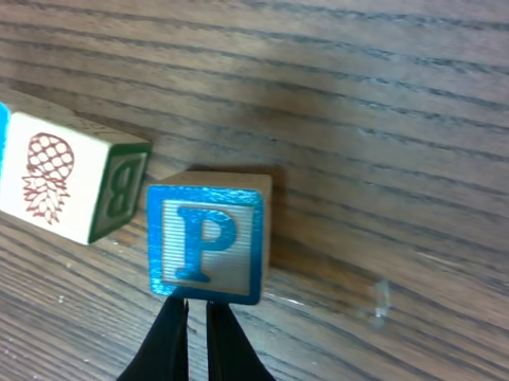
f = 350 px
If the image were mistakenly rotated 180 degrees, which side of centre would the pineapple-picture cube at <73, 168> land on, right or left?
right

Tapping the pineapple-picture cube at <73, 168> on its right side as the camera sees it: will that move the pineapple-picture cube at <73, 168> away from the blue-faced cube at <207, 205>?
yes

